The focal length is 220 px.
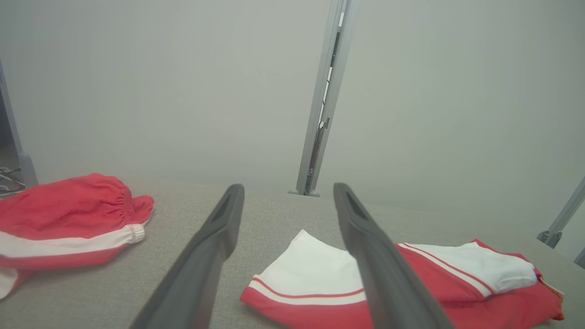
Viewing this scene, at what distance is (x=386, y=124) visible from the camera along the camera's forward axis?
68.5 cm

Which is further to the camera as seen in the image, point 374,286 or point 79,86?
point 79,86

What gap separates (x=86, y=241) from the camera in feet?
0.759

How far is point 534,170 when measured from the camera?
741 mm

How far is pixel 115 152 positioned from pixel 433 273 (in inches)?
34.40

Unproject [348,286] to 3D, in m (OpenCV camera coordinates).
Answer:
(0.060, 0.121, 0.239)

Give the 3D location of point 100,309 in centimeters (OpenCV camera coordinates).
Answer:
(-17.2, 12.2, 19.3)

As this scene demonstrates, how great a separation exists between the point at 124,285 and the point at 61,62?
0.739 metres

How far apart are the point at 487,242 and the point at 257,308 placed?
17.48 inches

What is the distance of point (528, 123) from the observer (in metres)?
0.677

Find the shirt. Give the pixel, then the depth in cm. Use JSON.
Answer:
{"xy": [311, 270], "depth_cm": 26.4}

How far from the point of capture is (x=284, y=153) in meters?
0.712

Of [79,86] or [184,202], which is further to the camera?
[79,86]

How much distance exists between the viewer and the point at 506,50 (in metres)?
0.599

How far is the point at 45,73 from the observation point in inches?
23.77

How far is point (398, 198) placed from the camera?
78.7cm

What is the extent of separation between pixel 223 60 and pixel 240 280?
569 mm

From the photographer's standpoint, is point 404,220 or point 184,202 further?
point 404,220
